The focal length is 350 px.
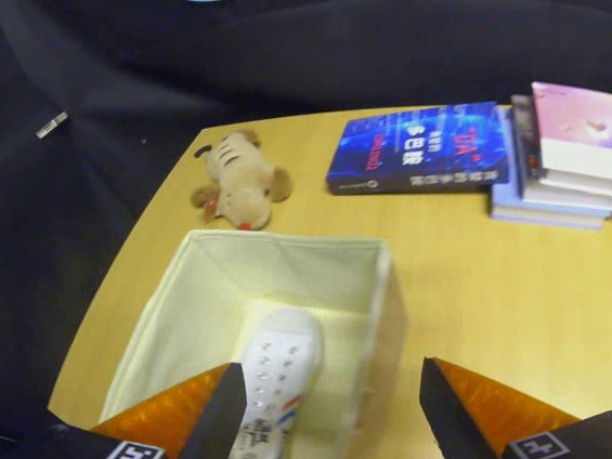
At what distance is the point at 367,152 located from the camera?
0.526m

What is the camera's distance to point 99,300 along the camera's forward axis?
1.850 ft

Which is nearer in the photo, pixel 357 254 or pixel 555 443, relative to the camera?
pixel 555 443

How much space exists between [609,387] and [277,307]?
0.404 meters

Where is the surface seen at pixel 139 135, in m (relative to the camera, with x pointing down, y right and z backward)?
(-0.310, -0.491, -0.926)

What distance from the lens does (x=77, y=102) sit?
0.794 metres

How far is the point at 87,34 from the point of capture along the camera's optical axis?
0.648 m

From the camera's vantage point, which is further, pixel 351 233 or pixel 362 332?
pixel 351 233

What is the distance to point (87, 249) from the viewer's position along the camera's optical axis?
90.2 centimetres

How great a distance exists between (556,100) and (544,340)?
41.5 centimetres

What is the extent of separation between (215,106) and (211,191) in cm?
41.0

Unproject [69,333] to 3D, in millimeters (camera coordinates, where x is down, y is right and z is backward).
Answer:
(340, -685, -817)

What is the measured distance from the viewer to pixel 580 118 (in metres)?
0.379

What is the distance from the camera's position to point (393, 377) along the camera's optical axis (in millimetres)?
317

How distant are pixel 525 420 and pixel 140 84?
1.029 m

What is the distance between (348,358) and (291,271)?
134mm

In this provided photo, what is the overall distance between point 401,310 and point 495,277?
0.475 ft

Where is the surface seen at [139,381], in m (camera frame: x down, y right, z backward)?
(0.152, -0.150, -0.263)

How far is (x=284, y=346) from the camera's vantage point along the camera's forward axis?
14.06 inches

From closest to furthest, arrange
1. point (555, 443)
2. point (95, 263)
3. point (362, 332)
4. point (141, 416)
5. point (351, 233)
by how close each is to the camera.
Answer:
point (555, 443) < point (141, 416) < point (362, 332) < point (351, 233) < point (95, 263)

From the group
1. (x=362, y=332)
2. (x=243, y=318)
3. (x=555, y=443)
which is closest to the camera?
(x=555, y=443)

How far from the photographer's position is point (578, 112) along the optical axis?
1.278ft

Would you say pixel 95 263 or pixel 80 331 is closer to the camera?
pixel 80 331
